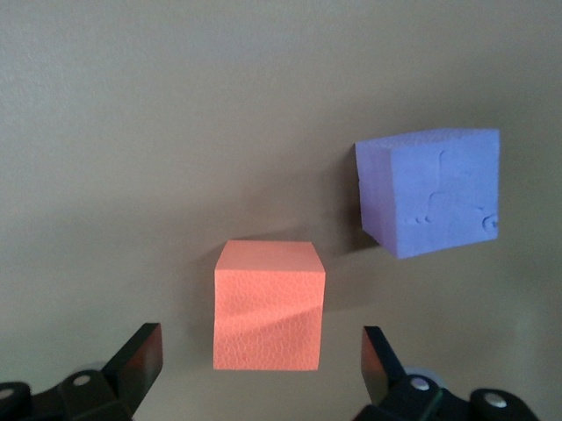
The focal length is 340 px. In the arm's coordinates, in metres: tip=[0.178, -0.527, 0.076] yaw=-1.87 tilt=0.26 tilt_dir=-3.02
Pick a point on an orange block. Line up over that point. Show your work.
Orange block: pixel (270, 282)
Going straight down, the gripper lands at: (260, 323)
Gap right in the picture ≈ 0.006 m
Gap up in the picture ≈ 0.022 m
Picture right, in the arm's axes = (cos(yaw), sin(yaw)) = (cos(-1.87), sin(-1.87)) = (-0.295, -0.956)
Picture up, in the arm's axes = (-sin(yaw), cos(yaw)) = (0.956, -0.295)
Move = gap right * picture right + gap up * picture up = 0.006 * (-0.295, -0.956) + 0.022 * (0.956, -0.295) = (0.019, -0.012) m
New position = tip + move = (0.178, -0.527) + (0.019, -0.012) = (0.197, -0.539) m
Distance to move = sqrt(0.019^2 + (-0.012)^2) = 0.022 m
Already lined up (within 0.02 m)? 0.022 >= 0.02, so no
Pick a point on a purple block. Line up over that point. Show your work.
Purple block: pixel (428, 183)
Going straight down, the gripper lands at: (260, 323)
Gap right in the picture ≈ 0.090 m
Gap up in the picture ≈ 0.069 m
Picture right, in the arm's axes = (cos(yaw), sin(yaw)) = (cos(-1.87), sin(-1.87)) = (-0.295, -0.956)
Picture up, in the arm's axes = (-sin(yaw), cos(yaw)) = (0.956, -0.295)
Move = gap right * picture right + gap up * picture up = 0.090 * (-0.295, -0.956) + 0.069 * (0.956, -0.295) = (0.039, -0.106) m
New position = tip + move = (0.178, -0.527) + (0.039, -0.106) = (0.217, -0.633) m
Distance to move = sqrt(0.039^2 + (-0.106)^2) = 0.113 m
Already lined up (within 0.02 m)? 0.113 >= 0.02, so no
